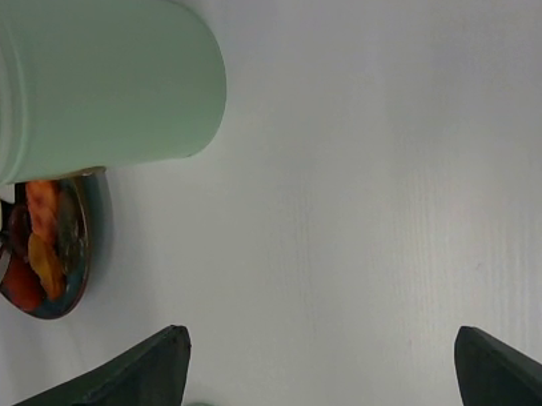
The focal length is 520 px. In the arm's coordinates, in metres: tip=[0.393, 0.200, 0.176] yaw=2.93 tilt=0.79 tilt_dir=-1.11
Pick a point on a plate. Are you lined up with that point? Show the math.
Plate: at (73, 245)
Spot straight below the gripper: (483, 234)
Gap right in the image ≈ -0.342 m
Gap up in the image ≈ -0.042 m
Image right, in the arm's axes = (cos(yaw), sin(yaw)) = (cos(2.93), sin(2.93)) = (-0.978, 0.210)
Image up, in the arm's axes = (-sin(yaw), cos(yaw)) = (-0.210, -0.978)
Move = gap right × image right + gap up × image up = -0.342 × (-0.978, 0.210) + (-0.042) × (-0.210, -0.978) = (0.343, -0.031) m
Goal = tip + move = (0.393, 0.200) + (0.343, -0.031) = (0.736, 0.169) m
Length of the move = √(0.343² + (-0.031)²) = 0.344 m
Lined up (within 0.02 m)? 0.344 ≥ 0.02, so no
